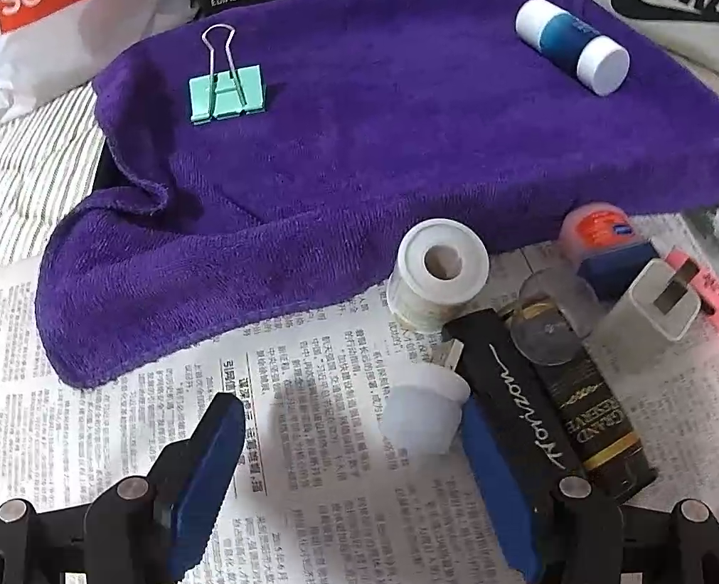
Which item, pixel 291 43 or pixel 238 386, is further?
pixel 291 43

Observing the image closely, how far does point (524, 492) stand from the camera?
0.074 meters

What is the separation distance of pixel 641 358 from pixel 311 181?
15.2 cm

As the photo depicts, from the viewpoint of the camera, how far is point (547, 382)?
13.0cm

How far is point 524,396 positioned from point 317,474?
0.069 m

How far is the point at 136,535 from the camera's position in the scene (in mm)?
61

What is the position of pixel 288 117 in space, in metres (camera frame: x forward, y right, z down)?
(0.214, -0.037, -0.092)

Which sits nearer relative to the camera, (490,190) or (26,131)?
(490,190)

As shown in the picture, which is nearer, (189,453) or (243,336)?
(189,453)

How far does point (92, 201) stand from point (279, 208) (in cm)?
7.8

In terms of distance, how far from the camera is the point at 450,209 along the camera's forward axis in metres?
0.140

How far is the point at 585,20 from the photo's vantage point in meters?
0.244

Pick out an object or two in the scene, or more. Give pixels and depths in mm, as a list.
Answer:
- white plug (663, 305): 117 mm
- purple towel (396, 138): 200 mm
- green binder clip (227, 99): 215 mm
- tape roll (437, 277): 139 mm
- small white cap (424, 412): 120 mm

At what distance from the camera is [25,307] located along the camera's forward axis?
0.538ft

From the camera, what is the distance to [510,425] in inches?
3.83

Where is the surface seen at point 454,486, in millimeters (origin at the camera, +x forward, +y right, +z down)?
(123, 29, 60)

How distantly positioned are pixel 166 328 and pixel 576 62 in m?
0.260

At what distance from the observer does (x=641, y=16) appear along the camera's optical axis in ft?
0.825
